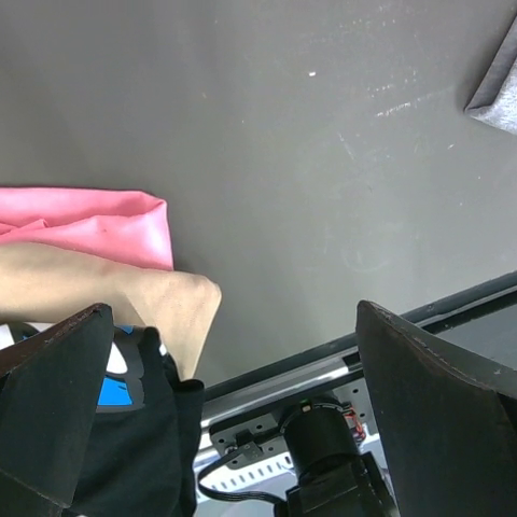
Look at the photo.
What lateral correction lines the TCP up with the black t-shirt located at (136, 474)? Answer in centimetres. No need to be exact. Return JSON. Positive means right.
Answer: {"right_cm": -7}
